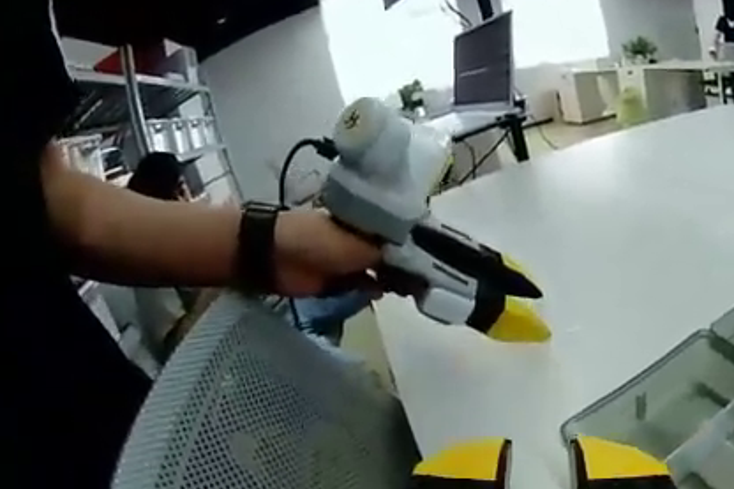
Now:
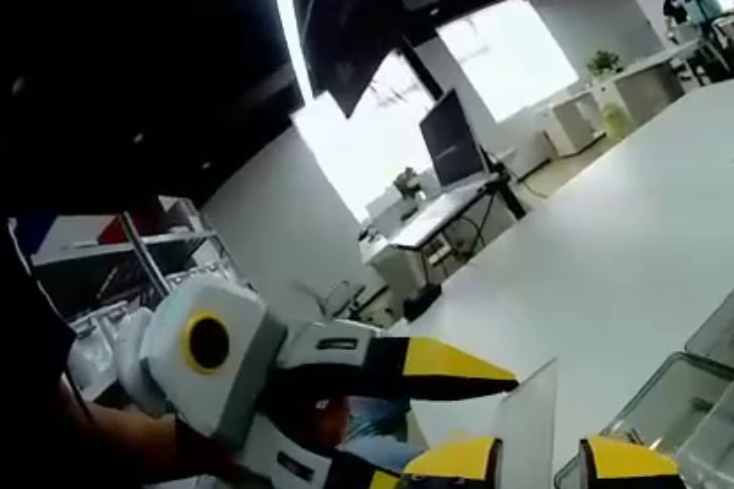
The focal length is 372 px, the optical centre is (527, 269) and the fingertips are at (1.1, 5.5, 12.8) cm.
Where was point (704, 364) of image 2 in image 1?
[726, 348]
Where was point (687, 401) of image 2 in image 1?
[692, 384]
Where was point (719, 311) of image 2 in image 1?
out of view
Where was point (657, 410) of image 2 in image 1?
[670, 381]
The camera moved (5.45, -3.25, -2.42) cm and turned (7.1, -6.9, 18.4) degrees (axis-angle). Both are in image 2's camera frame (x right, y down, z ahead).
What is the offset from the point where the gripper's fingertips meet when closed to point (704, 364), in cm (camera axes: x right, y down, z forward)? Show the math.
In image 1: (726, 348)
Lens distortion: too large to triangulate
Estimated depth ≈ 21.2 cm
Right of the camera ≈ 11.3 cm
Down from the camera ≈ 6.0 cm
Offset = (right, down, depth) - fingertips = (11.3, 6.0, 21.2) - (1.1, 5.5, 12.8) = (10.2, 0.5, 8.4) cm
Between the fingers? no
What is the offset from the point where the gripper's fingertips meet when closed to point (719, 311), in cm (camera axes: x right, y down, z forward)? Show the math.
In image 1: out of view, so can't triangulate
Estimated depth ≈ 24.7 cm
Right of the camera ≈ 14.1 cm
Down from the camera ≈ 3.1 cm
Offset = (right, down, depth) - fingertips = (14.1, 3.1, 24.7) - (1.1, 5.5, 12.8) = (13.0, -2.4, 11.9) cm
Between the fingers? no
